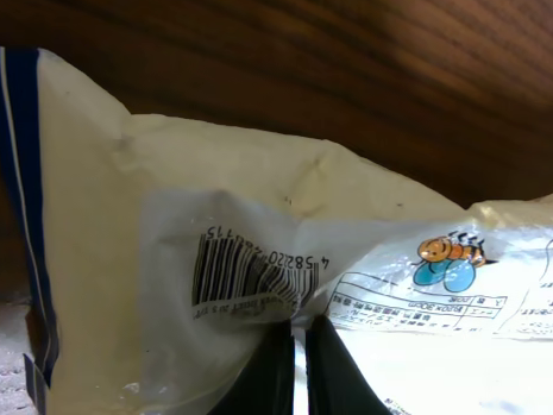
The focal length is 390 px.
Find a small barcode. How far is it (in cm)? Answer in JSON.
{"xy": [234, 271], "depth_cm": 8.0}
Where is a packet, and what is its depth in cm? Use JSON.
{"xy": [213, 231], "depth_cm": 7.7}
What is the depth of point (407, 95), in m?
0.113
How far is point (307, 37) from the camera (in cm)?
9.1
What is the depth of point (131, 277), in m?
0.079
